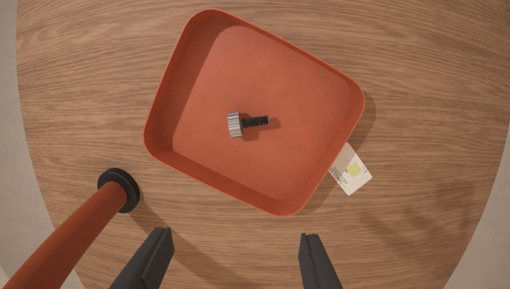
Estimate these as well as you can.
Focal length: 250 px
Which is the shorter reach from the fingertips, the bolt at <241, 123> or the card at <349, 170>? The bolt.
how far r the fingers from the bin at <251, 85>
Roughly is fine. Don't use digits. Twenty-seven centimetres.
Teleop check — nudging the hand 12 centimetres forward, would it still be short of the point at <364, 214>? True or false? True.
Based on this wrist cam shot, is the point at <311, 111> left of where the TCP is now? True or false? False.
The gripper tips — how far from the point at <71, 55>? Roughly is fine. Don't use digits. Forty-five centimetres.
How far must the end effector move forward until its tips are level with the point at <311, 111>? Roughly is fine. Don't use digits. Twenty-six centimetres.
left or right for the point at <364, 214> Right.
